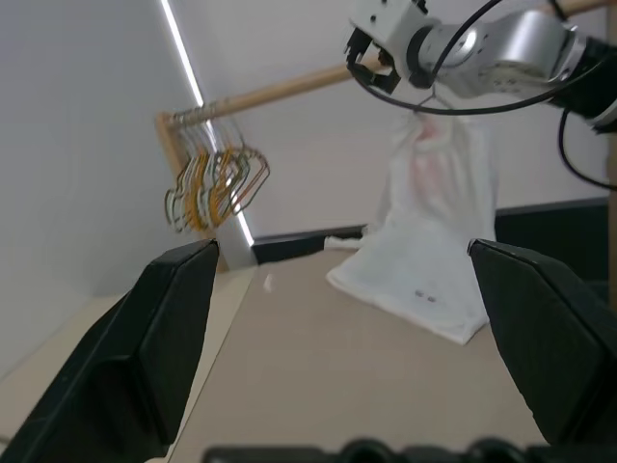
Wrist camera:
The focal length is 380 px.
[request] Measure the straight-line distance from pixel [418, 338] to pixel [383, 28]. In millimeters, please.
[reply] 332 millimeters.
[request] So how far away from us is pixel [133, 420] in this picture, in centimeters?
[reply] 6.6 centimeters.
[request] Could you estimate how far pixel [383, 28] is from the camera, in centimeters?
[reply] 36.2 centimeters.
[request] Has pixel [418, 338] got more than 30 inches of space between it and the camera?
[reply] Nope.
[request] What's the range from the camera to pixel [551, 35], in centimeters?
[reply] 29.8 centimeters.
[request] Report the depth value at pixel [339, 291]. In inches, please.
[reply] 23.0 inches.
